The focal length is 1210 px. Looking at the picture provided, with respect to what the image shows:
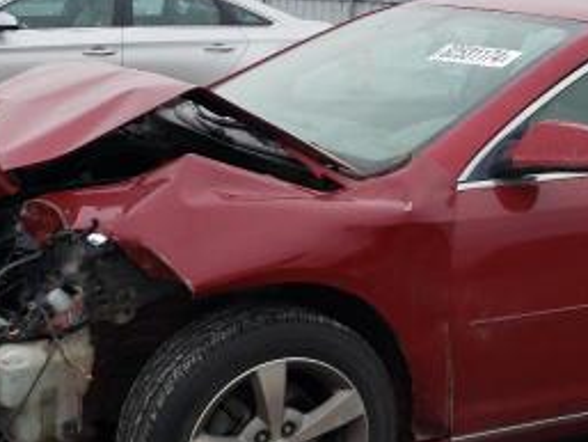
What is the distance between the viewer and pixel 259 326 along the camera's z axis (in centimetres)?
316

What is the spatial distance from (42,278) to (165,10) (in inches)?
276

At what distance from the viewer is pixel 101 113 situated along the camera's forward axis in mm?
3409

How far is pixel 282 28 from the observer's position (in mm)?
10335

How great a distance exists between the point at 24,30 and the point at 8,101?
6.00 meters

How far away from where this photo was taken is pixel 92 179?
11.6ft

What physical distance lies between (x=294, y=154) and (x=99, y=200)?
0.55 m

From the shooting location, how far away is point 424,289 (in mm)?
3342

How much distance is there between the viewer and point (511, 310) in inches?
135

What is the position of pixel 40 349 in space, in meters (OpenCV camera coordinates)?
(-0.63, 0.32, 3.12)

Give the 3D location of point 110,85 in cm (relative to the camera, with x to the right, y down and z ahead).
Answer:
(-52, -39, 361)

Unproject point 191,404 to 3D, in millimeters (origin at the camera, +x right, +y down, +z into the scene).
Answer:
(-255, 460, 3089)

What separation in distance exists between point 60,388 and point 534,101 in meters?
1.54

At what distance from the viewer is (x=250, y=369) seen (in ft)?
10.3

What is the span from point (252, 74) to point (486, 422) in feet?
5.58

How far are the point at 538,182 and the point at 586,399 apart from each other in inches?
28.0

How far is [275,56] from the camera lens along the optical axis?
4.73 meters

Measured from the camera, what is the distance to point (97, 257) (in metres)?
3.17
